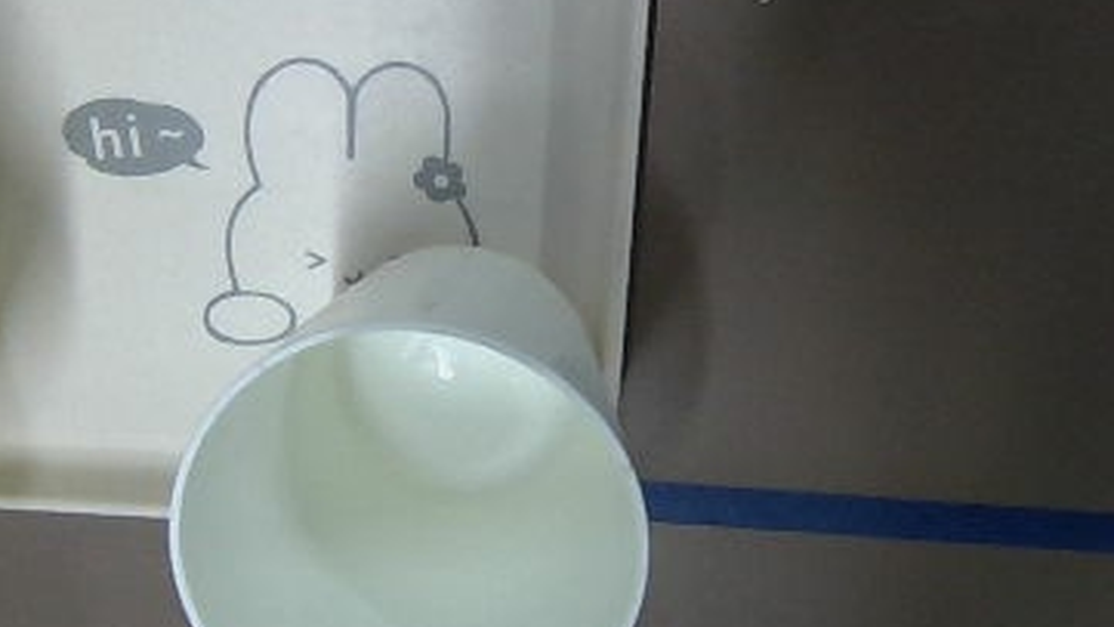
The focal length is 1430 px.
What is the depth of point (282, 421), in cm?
27.6
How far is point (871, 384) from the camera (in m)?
0.315
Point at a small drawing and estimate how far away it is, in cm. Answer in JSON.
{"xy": [359, 177], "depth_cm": 29.8}
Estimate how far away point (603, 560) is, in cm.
25.0
